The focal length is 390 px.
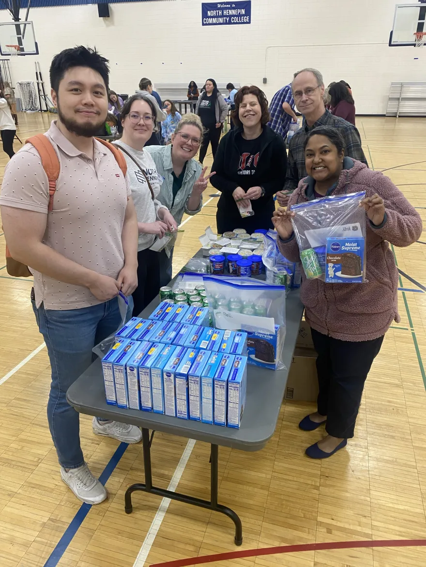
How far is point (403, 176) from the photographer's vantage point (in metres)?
8.21

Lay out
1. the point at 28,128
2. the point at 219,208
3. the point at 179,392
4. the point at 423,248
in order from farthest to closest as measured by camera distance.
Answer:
1. the point at 28,128
2. the point at 423,248
3. the point at 219,208
4. the point at 179,392

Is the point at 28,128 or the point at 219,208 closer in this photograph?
the point at 219,208

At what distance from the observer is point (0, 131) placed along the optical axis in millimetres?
8258

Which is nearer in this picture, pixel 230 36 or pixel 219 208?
pixel 219 208

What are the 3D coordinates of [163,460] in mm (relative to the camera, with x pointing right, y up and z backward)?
(-292, -1044, -2309)

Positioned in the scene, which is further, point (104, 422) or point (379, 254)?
point (104, 422)

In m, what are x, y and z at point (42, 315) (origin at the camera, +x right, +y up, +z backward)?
(-0.74, -0.14, -1.71)

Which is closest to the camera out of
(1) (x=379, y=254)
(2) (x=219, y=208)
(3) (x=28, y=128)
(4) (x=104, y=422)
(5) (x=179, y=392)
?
(5) (x=179, y=392)

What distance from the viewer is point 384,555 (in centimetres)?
178

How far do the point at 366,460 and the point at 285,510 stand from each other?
0.61 m

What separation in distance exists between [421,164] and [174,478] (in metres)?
9.54

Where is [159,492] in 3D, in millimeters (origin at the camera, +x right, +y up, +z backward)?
(-269, -1061, -1986)

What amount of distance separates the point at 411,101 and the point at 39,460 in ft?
60.7

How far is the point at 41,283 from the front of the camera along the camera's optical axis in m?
1.64

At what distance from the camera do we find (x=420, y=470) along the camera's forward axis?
7.23ft

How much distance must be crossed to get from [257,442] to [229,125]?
1519 centimetres

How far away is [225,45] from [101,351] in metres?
17.8

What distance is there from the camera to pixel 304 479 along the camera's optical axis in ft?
7.11

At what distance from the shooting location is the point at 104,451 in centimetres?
237

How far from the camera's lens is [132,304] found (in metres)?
2.05

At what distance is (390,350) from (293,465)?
1455mm

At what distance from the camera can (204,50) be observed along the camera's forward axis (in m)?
16.5
